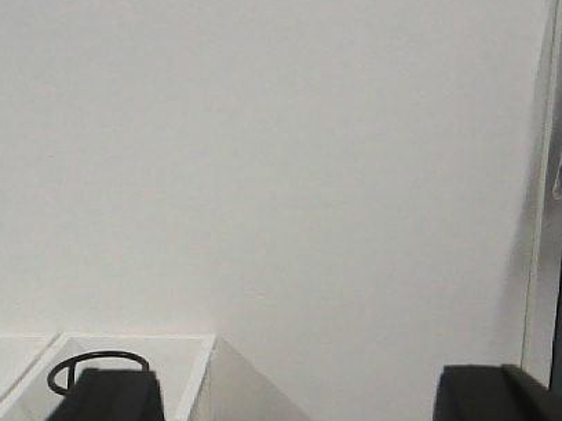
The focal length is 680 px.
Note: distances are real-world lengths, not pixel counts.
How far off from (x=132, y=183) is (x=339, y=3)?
0.256 metres

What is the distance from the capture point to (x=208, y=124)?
648 mm

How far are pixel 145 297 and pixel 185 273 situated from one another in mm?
49

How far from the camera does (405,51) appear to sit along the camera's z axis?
629 millimetres

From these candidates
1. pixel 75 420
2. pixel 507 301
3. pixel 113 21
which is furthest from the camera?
pixel 507 301

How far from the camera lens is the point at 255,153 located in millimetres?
652

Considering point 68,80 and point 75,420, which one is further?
point 68,80

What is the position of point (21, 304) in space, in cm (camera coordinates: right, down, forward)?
(-26.0, 9.5, 69.1)

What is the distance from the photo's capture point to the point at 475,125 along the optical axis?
0.641 m

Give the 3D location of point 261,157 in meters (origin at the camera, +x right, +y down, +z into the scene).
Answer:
(-0.019, -0.050, 0.653)

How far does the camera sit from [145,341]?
68.7 centimetres

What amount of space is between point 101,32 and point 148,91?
65mm

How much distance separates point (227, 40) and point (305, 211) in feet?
0.572

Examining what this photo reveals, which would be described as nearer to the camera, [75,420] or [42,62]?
[75,420]

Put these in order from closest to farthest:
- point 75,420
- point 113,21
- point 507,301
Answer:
point 75,420 < point 113,21 < point 507,301

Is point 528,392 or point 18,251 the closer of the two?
point 528,392

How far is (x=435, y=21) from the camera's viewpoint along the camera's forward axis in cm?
62.3

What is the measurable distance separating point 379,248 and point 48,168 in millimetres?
327

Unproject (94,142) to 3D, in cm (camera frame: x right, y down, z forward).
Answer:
(-17.6, -6.4, 65.4)

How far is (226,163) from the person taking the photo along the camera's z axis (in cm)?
65.5

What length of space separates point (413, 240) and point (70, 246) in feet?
1.102

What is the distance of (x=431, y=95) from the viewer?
2.088 feet

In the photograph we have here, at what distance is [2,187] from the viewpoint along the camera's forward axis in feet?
2.186
